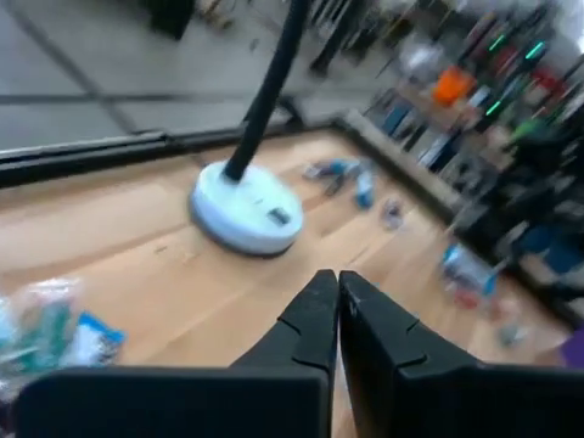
Does the camera see the surface at (x=220, y=248) at a greater distance than the surface at (x=344, y=33)? (yes/no) No.
Does the camera see the surface at (x=139, y=217) at a greater distance than the surface at (x=381, y=273)? (yes/no) No.
Does the camera see the surface at (x=192, y=23) at a greater distance than the surface at (x=389, y=323)? (yes/no) Yes.
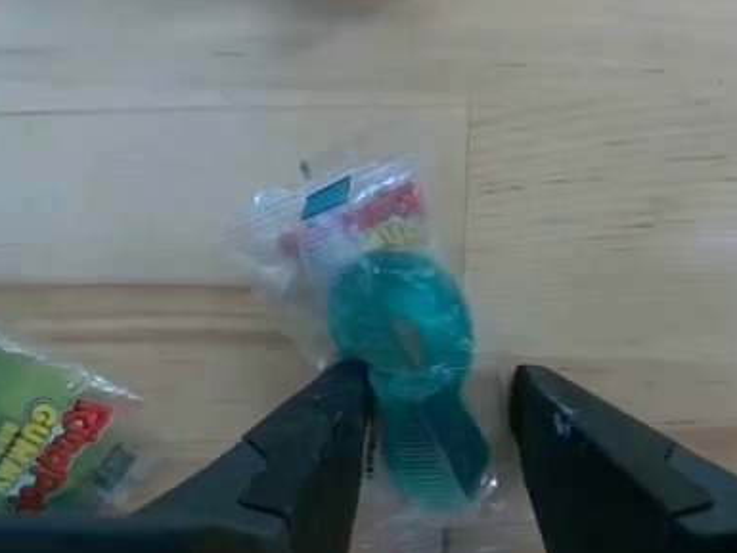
Does the camera see the surface at (x=600, y=75) at a greater distance than the surface at (x=330, y=450)? (yes/no) Yes.
